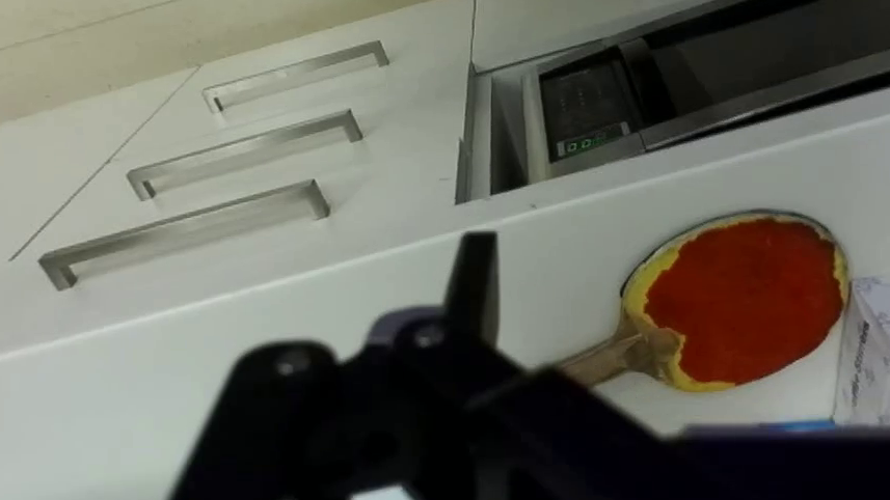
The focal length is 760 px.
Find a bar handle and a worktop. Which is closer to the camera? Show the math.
Bar handle: pixel (185, 223), depth ~ 62.1 cm
Worktop: pixel (96, 412), depth ~ 55.6 cm
Comparison: 55.6 < 62.1
Closer: worktop
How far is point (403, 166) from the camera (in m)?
0.672
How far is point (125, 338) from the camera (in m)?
0.527
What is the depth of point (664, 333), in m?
0.547
